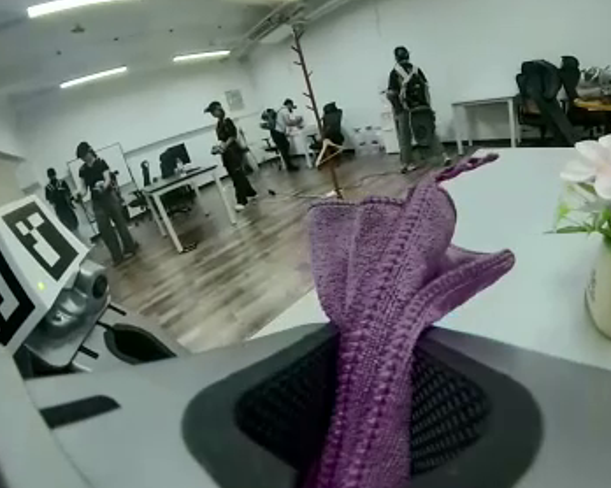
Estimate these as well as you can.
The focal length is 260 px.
Is pixel <441, 427> in front of pixel <297, 100>, as seen from the camera? (Y/N)
Y
Is pixel <201, 37> in front of pixel <494, 90>, as seen from the camera? (Y/N)
N
Is pixel <408, 71> in front of pixel <151, 308>, as seen from the camera? (Y/N)
N
Give the depth of pixel <144, 139> relative to the camera. I need it in m. No need to be exact.
5.6
What distance separates pixel <151, 308> from pixel <144, 139>, in m? No need to be exact.
5.0
